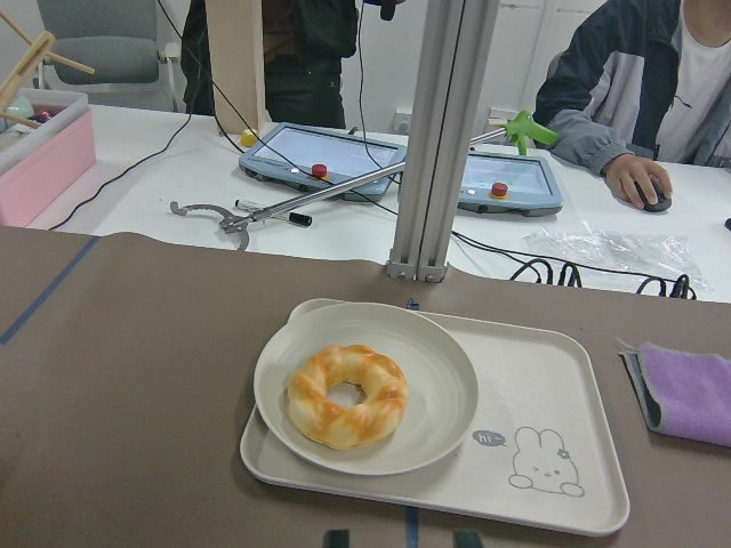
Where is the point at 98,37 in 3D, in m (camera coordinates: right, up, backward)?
(-1.116, 1.004, -2.211)

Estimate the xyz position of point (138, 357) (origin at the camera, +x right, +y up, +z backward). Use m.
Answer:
(-0.218, -0.078, -0.510)

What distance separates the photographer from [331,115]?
1.44 meters

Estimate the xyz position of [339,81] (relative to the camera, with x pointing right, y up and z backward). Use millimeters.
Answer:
(-74, 550, -1495)

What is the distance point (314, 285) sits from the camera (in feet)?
2.03

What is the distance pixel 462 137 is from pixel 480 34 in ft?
0.31

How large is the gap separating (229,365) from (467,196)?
618mm

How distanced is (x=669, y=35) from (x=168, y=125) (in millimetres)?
1182

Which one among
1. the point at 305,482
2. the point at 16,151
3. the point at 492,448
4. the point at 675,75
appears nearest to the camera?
the point at 305,482

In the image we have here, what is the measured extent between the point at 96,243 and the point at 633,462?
0.63 m

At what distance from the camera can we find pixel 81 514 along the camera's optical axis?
1.261 ft

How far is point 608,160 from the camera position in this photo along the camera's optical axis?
115.7 cm

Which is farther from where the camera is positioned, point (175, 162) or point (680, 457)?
point (175, 162)

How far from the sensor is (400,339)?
0.54m

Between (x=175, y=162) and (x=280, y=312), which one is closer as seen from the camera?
(x=280, y=312)

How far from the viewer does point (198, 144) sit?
3.786ft

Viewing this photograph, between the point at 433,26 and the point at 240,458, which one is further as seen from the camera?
the point at 433,26

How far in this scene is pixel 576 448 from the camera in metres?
0.46

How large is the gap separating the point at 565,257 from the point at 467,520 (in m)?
0.59

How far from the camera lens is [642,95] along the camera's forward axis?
1.28m

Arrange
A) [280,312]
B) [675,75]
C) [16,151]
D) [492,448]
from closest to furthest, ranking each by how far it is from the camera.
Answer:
[492,448]
[280,312]
[16,151]
[675,75]

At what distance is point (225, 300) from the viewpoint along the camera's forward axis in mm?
586

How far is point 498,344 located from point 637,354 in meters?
0.15
